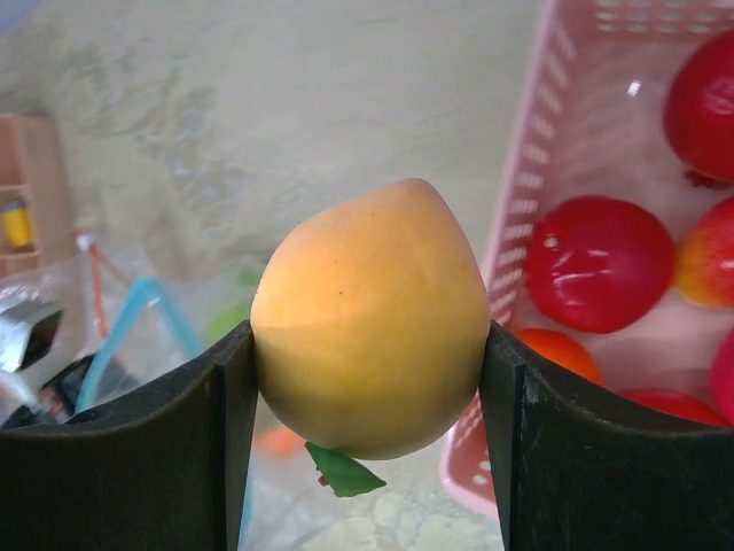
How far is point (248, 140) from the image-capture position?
16.23 inches

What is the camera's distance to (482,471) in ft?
0.913

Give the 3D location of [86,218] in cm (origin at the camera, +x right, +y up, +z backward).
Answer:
(-35.5, 7.8, -55.0)

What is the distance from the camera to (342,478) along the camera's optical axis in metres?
0.125

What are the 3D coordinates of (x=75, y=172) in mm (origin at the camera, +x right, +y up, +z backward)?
(-367, 133, -545)

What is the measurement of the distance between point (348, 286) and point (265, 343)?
0.030 m

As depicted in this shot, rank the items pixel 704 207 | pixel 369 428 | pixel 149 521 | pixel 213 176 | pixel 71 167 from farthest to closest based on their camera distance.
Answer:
1. pixel 71 167
2. pixel 213 176
3. pixel 704 207
4. pixel 369 428
5. pixel 149 521

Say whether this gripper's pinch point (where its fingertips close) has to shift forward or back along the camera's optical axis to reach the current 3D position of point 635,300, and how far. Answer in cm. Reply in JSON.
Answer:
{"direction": "forward", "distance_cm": 8.1}

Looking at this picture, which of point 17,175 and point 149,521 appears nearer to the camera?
point 149,521

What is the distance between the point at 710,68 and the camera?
207 millimetres

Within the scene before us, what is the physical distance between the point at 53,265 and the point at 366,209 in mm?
568

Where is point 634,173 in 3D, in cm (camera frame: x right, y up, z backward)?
(15.8, 6.5, -27.1)

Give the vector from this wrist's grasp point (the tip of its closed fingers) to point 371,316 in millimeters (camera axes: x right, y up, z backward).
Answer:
(0, 7, 37)

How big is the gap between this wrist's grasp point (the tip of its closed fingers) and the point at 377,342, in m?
0.037

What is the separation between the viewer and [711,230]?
0.727ft

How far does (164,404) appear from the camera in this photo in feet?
0.267

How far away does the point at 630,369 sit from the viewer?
11.42 inches

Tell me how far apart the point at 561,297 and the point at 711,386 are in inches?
3.55

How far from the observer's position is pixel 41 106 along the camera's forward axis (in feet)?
1.830

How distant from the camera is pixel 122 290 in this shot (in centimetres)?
53.5

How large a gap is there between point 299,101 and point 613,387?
32.5 centimetres

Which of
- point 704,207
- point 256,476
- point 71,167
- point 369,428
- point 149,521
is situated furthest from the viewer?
point 71,167

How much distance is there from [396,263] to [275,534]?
468 millimetres

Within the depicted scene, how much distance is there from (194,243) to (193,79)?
160 millimetres

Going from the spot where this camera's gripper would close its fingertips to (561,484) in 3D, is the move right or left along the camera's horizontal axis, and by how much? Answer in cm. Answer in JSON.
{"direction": "right", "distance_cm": 3.6}

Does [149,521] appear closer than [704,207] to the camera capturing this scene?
Yes

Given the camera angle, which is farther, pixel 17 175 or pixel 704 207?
pixel 17 175
